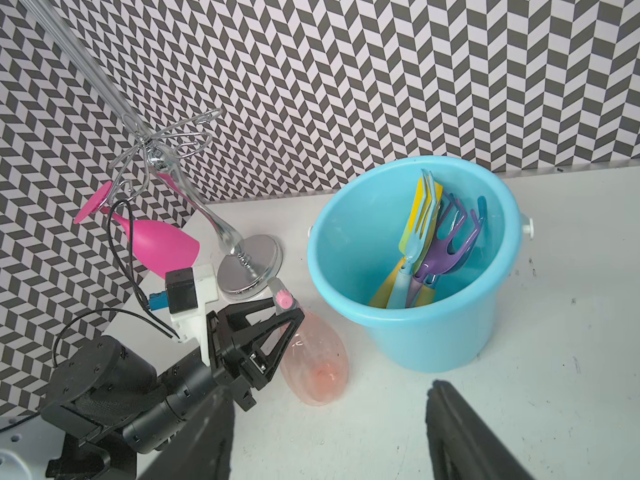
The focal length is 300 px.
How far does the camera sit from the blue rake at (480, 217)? I'd say 0.345m.
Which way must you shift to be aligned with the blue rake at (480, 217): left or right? Right, as far as I can tell.
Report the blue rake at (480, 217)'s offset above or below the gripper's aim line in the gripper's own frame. In the gripper's own frame, the vertical correction needed to align with the blue rake at (480, 217) is 0.065m down.
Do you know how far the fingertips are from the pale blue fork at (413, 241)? 0.319m from the fingertips.
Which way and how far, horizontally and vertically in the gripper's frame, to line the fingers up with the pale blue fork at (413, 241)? Shift 0.123m to the right and 0.109m down.
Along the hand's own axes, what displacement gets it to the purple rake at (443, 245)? Move the gripper 0.153m to the right, 0.103m down and 0.255m forward.
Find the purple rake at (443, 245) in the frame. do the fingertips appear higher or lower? In the frame, the fingertips appear lower than the purple rake at (443, 245).
